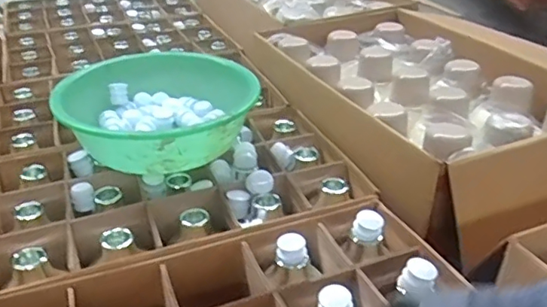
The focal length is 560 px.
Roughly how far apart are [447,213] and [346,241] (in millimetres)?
170

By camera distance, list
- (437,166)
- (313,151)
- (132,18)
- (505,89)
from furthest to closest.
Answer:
(132,18)
(505,89)
(313,151)
(437,166)

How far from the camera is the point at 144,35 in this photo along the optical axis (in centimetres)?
161.4

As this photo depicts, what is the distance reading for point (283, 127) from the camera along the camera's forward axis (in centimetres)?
111.5

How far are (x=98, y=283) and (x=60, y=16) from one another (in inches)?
51.18

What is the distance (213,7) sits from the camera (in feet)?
6.013

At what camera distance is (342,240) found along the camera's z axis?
2.668 ft

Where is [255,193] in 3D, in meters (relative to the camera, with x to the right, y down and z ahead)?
(-0.029, 0.065, 0.897)

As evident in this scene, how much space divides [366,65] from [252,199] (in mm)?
560

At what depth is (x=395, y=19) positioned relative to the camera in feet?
5.099

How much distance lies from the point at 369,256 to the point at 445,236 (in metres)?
0.140

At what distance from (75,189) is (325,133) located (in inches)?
18.76

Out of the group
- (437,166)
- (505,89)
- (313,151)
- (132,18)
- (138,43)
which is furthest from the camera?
(132,18)

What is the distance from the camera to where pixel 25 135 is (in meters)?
1.062

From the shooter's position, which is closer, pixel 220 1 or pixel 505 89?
pixel 505 89

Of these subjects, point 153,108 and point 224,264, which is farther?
point 153,108

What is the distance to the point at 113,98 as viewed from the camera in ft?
3.548

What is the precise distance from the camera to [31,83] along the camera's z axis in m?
1.313

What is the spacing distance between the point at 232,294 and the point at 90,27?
1.169 metres

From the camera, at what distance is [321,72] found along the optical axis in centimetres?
125.7

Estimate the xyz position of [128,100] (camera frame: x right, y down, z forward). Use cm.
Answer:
(-28.4, -10.4, 108.8)

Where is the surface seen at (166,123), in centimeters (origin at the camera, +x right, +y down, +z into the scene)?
(-20.4, -5.8, 105.4)

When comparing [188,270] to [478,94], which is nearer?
[188,270]
